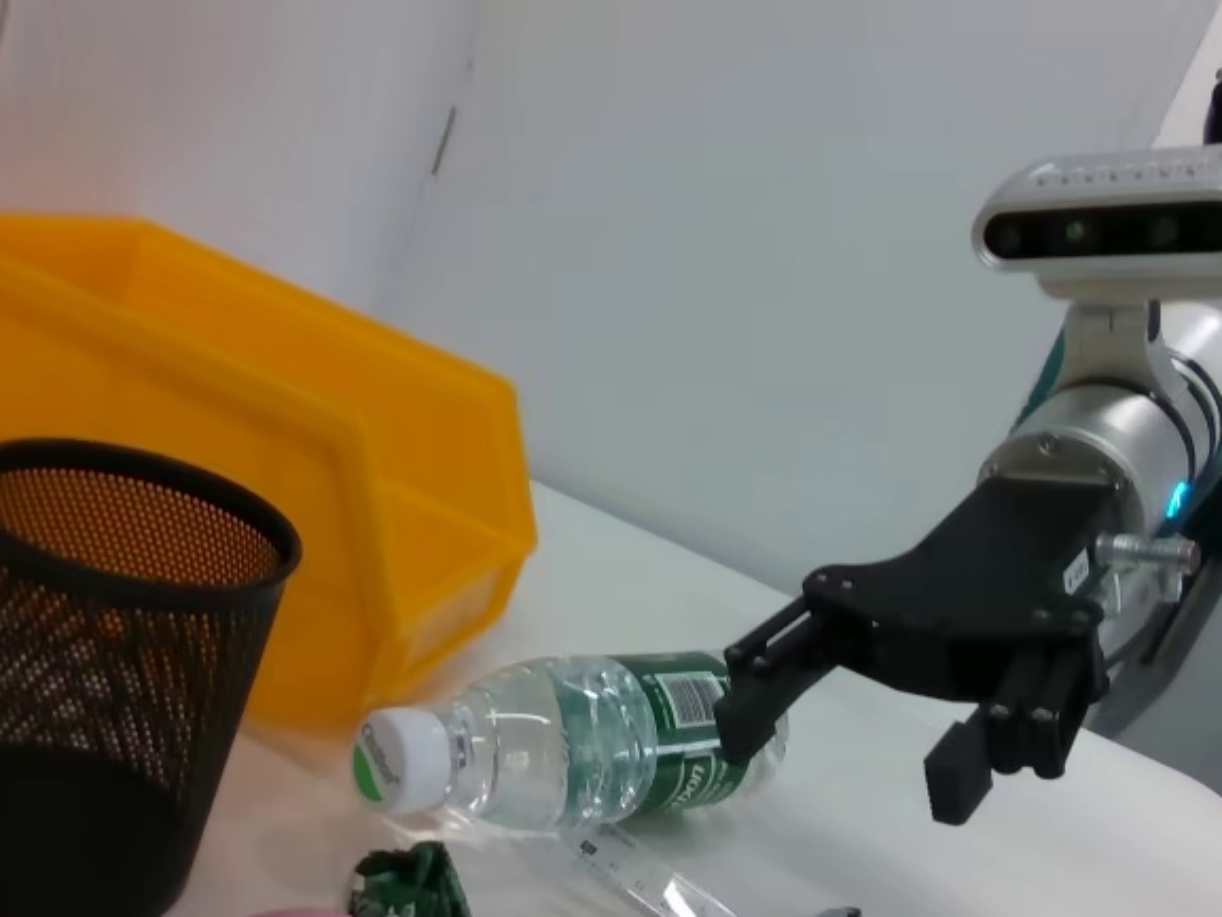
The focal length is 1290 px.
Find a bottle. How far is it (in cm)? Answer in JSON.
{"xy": [560, 742], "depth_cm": 42.1}
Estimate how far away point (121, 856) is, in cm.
32.4
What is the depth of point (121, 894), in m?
0.328
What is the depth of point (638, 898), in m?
0.431
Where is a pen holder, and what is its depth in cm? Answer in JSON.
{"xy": [113, 577], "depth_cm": 28.6}
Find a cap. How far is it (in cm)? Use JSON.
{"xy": [403, 752], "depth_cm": 38.5}
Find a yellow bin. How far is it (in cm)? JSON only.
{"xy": [106, 329], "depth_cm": 41.9}
